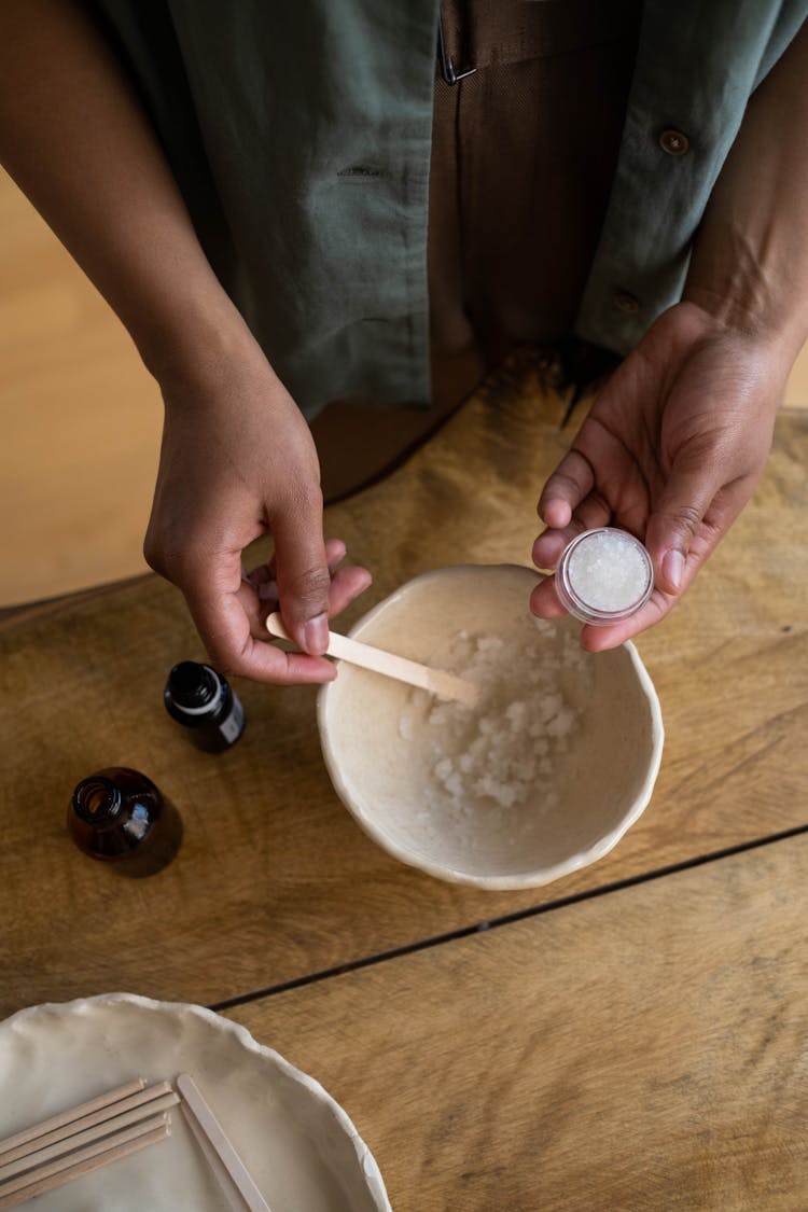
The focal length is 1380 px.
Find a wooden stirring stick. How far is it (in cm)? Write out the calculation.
Pixel: (392, 667)
Edges: (266, 621), (477, 696)
Apparent size = sqrt((477 - 266)**2 + (696 - 621)**2) = 224 px
True size ~ 10.5 cm
Depth = focal length * true size / apparent size = 1380 * 10.5 / 224 = 64.7 cm
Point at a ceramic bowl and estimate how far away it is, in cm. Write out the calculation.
Pixel: (497, 752)
Edges: (339, 667), (648, 803)
Apparent size = sqrt((648 - 339)**2 + (803 - 667)**2) = 338 px
True size ~ 15.9 cm
Depth = focal length * true size / apparent size = 1380 * 15.9 / 338 = 64.9 cm
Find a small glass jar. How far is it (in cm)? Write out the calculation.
Pixel: (603, 575)
Edges: (568, 610), (640, 542)
Apparent size = sqrt((640 - 568)**2 + (610 - 542)**2) = 99 px
True size ~ 4.4 cm
Depth = focal length * true size / apparent size = 1380 * 4.4 / 99 = 61.3 cm
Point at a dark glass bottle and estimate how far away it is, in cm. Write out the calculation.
Pixel: (124, 821)
Edges: (77, 785), (172, 857)
Apparent size = sqrt((172 - 77)**2 + (857 - 785)**2) = 119 px
True size ~ 5.5 cm
Depth = focal length * true size / apparent size = 1380 * 5.5 / 119 = 63.8 cm
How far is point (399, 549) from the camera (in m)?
0.70
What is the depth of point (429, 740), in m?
0.67
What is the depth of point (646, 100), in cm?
60.0
